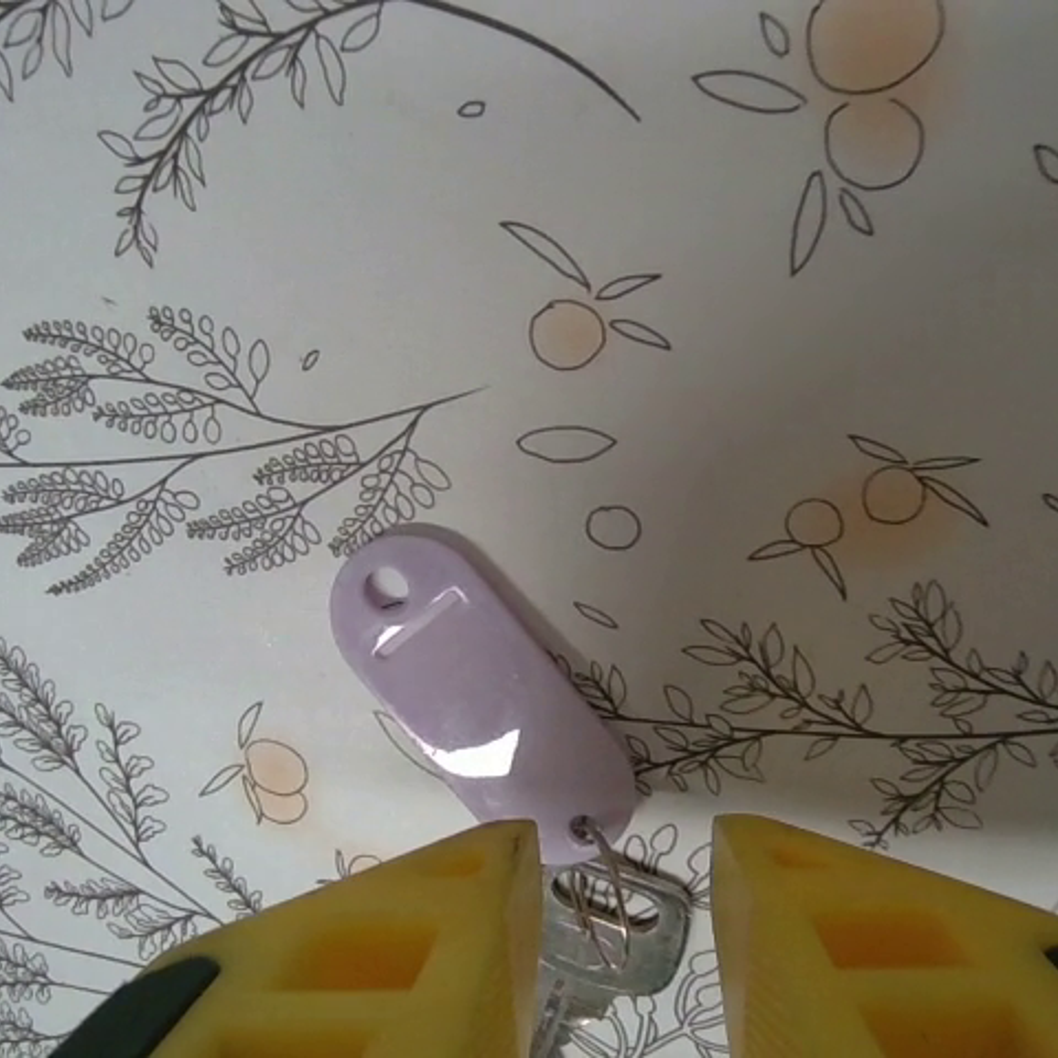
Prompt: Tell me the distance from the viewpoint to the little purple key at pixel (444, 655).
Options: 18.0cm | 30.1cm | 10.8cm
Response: 10.8cm

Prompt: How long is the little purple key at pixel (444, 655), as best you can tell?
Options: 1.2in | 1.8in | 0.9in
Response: 1.8in

